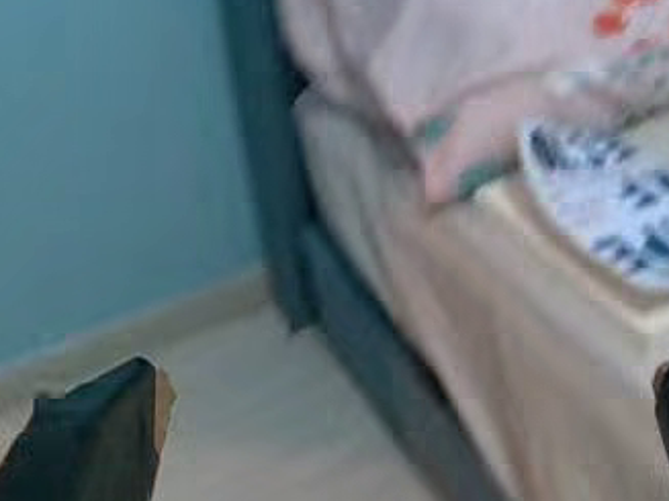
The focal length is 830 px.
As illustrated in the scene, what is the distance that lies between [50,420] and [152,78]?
0.900 metres

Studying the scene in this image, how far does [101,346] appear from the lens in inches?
45.02

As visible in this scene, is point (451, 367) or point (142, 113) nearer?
point (451, 367)

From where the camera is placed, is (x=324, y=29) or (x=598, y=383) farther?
(x=324, y=29)

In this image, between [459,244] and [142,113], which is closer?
[459,244]

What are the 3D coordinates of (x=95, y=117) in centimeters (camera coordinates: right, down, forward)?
(-26.7, -14.7, 93.3)

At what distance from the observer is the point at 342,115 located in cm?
81.0

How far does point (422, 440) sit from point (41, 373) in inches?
21.32

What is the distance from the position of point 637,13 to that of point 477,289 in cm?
26.3

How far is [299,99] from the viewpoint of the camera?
890mm

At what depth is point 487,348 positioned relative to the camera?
649 millimetres

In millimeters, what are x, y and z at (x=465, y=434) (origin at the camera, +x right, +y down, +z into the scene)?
(120, 170, 758)

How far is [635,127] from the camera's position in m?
0.717

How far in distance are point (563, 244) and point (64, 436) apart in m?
0.545

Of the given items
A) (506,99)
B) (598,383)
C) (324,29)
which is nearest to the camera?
(598,383)

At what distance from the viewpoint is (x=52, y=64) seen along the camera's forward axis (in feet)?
2.887

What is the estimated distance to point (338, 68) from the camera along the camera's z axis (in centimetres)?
77.5

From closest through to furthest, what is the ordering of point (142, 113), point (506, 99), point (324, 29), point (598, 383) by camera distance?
point (598, 383) → point (506, 99) → point (324, 29) → point (142, 113)

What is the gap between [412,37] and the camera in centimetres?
68.6

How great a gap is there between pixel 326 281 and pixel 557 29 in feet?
1.352

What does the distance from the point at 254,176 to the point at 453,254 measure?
1.382 feet

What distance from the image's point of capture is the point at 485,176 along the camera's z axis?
26.16 inches

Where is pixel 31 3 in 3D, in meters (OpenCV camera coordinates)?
(-0.302, -0.246, 0.839)
